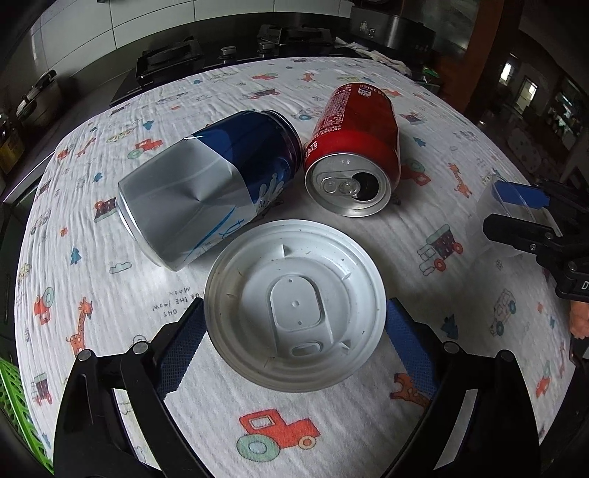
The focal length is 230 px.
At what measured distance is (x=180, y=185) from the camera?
0.323ft

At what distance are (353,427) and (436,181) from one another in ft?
0.73

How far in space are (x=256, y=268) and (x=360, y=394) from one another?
96 millimetres

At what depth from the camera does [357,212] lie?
14.9 centimetres

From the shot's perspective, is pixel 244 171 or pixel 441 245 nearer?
pixel 244 171

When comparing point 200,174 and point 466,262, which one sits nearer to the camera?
point 200,174

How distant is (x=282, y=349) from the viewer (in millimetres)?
109

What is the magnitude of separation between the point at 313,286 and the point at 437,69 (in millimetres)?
1038

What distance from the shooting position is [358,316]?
11.4 centimetres

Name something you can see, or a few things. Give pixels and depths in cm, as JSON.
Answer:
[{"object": "white plastic lid", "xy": [295, 305], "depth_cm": 12.0}, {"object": "dented blue-and-silver can", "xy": [206, 188], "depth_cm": 10.1}, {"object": "red can", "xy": [353, 154], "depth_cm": 11.3}, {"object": "table", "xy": [368, 423], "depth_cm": 9.1}]

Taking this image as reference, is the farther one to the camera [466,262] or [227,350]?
[466,262]

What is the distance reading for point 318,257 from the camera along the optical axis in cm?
13.4

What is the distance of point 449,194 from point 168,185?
23.4 centimetres

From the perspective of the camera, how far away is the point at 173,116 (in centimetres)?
23.6

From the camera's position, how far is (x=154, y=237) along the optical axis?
0.293 feet

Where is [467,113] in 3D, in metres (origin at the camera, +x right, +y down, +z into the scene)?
(0.714, -0.520, 0.636)

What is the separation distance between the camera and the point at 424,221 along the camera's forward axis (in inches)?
6.52

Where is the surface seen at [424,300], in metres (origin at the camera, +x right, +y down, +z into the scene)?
(0.086, 0.042, 0.132)
